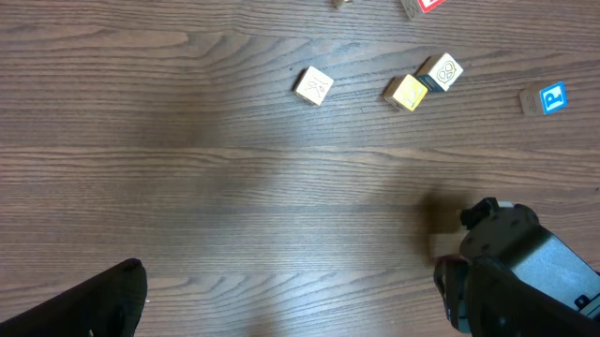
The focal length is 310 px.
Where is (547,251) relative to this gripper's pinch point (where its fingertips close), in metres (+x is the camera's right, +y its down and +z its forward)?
(0.157, 0.018, 0.095)

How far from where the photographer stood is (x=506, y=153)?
39.0cm

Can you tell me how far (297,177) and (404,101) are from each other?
0.482 ft

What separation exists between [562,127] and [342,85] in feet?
0.98

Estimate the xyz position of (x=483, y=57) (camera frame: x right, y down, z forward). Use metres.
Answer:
(0.218, -0.134, 0.361)

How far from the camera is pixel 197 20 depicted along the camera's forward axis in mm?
316

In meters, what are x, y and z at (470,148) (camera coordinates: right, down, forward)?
(0.214, -0.026, 0.383)

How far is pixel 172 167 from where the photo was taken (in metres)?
0.34

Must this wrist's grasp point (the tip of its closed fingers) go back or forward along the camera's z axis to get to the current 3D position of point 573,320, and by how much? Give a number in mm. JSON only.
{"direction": "back", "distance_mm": 34}

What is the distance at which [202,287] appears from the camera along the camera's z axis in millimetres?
378

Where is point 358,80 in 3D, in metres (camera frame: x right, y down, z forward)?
(0.066, -0.102, 0.349)

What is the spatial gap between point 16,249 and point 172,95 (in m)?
0.25

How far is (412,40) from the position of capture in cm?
34.7

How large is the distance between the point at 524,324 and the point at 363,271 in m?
0.35

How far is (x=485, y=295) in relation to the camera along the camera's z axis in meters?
0.08

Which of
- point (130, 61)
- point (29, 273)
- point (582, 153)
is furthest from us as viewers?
point (582, 153)

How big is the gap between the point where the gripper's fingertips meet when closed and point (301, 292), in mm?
327

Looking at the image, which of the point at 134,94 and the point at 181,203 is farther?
the point at 181,203

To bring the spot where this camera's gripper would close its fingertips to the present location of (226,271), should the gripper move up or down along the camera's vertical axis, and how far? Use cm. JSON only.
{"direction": "down", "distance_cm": 9.4}

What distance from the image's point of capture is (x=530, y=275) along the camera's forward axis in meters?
0.19

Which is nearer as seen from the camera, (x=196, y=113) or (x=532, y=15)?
(x=196, y=113)

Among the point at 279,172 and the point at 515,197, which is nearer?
the point at 279,172

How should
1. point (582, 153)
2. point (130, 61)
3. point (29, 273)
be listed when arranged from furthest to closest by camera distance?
1. point (582, 153)
2. point (29, 273)
3. point (130, 61)

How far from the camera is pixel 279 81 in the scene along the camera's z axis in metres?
0.34

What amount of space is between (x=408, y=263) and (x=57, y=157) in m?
0.44

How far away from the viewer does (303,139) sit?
1.164 ft

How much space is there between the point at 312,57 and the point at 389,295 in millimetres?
325
